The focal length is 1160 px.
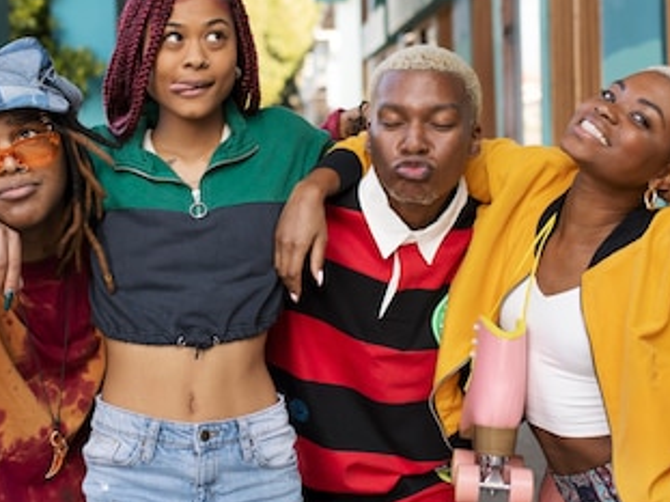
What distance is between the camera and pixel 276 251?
2.40 m

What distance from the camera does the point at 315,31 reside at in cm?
4493

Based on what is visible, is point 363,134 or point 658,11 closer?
point 363,134

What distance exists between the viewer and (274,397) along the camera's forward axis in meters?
2.53

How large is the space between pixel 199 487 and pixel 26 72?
3.00 ft

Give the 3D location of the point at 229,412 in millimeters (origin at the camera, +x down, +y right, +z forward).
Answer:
(331, -218, 2410)

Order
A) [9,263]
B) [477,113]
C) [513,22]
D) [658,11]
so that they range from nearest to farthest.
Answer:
[9,263] < [477,113] < [658,11] < [513,22]

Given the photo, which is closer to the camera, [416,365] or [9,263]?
[9,263]

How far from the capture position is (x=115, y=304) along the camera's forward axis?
2378 millimetres

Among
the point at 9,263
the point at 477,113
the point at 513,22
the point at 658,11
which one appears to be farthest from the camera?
the point at 513,22

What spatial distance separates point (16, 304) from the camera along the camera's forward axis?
2347 millimetres

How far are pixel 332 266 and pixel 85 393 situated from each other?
0.62 m

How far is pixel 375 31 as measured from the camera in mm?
17272

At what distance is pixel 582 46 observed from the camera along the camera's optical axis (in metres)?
6.66

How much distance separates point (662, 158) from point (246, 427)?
0.98 meters

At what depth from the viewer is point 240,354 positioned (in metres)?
2.42

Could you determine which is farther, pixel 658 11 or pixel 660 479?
pixel 658 11

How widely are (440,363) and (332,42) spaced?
43.4 metres

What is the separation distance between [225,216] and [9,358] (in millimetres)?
524

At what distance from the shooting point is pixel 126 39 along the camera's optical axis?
244cm

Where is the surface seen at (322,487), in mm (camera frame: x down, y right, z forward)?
(542, -31, 2711)

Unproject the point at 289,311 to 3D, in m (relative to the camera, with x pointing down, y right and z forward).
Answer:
(0.14, -0.10, 2.67)

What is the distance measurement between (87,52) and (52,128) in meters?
6.52
